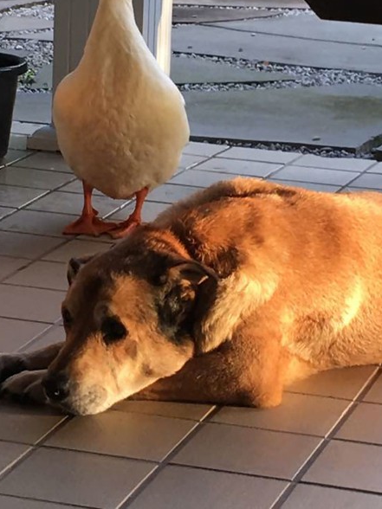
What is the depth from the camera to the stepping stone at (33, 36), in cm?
769.1
